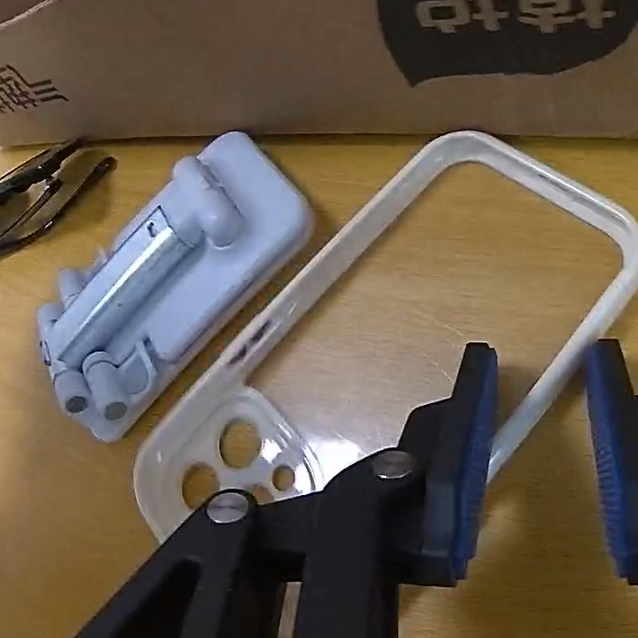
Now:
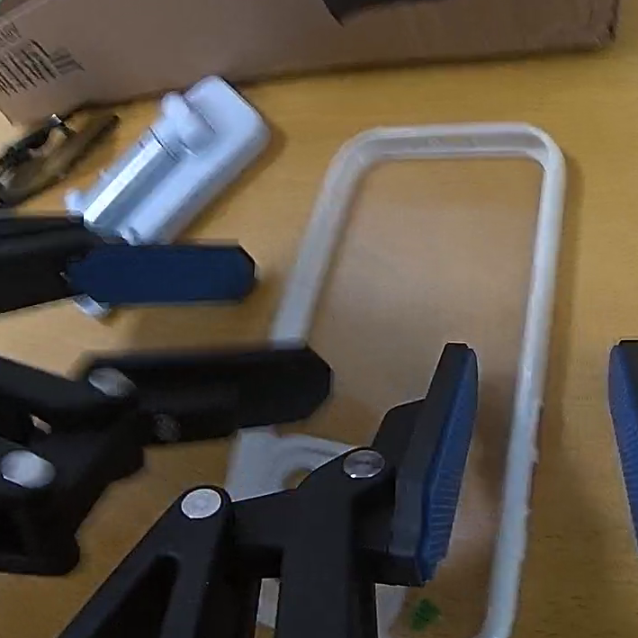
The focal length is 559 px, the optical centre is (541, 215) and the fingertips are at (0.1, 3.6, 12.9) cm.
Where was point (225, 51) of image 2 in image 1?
[251, 100]
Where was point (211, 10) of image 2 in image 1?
[236, 53]
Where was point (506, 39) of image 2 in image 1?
[622, 122]
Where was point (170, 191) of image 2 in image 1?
[190, 295]
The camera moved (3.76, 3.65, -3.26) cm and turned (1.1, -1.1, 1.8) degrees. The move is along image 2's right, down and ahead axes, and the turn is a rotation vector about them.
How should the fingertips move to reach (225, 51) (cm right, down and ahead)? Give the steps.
In image 1: (251, 100)
Lens distortion: too large to triangulate
Estimated depth ≈ 19.3 cm
Right of the camera ≈ -12.8 cm
Down from the camera ≈ -6.7 cm
From the fingertips = (right, down, depth) − fingertips = (-12.8, -6.7, 19.3) − (0.1, 3.6, 12.9) = (-12.9, -10.3, 6.4) cm
Between the fingers? no
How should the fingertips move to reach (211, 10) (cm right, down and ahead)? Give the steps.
In image 1: (236, 53)
Lens distortion: too large to triangulate
Estimated depth ≈ 17.3 cm
Right of the camera ≈ -12.5 cm
Down from the camera ≈ -7.8 cm
From the fingertips = (right, down, depth) − fingertips = (-12.5, -7.8, 17.3) − (0.1, 3.6, 12.9) = (-12.6, -11.4, 4.4) cm
Between the fingers? no
